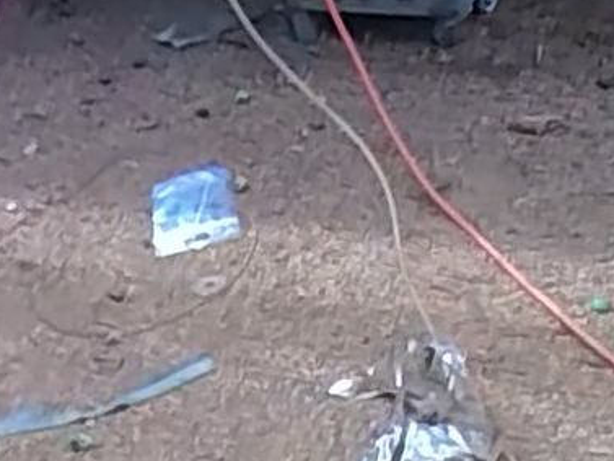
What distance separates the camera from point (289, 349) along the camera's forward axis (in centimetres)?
150.1

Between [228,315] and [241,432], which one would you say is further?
[228,315]

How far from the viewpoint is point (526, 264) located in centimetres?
156.3

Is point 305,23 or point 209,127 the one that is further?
point 305,23

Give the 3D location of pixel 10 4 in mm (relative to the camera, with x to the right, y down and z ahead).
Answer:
(-759, -584, 2780)

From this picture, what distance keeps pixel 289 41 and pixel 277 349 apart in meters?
1.086

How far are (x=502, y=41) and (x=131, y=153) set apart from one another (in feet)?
2.601

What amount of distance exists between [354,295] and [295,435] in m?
0.289

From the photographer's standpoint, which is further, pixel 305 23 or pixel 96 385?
pixel 305 23

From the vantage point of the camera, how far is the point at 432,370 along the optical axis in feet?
4.400

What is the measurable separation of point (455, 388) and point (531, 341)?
0.172m

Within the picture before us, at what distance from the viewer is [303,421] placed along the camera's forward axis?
4.539 feet

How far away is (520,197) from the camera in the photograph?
173.6 cm

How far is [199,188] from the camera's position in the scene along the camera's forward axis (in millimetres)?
1919

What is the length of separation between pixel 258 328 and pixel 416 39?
931 mm

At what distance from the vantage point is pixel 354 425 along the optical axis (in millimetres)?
1353

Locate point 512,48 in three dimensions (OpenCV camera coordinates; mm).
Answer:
(428, -380, 2162)

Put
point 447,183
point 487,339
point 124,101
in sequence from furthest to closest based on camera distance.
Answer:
point 124,101 > point 447,183 > point 487,339

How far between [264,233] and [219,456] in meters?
0.490

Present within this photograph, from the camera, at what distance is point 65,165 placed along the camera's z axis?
2.077 m

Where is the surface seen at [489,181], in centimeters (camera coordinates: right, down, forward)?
(31.3, -8.4, 178.8)

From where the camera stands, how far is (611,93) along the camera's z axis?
1945 mm

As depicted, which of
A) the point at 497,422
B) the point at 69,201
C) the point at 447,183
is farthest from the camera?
the point at 69,201
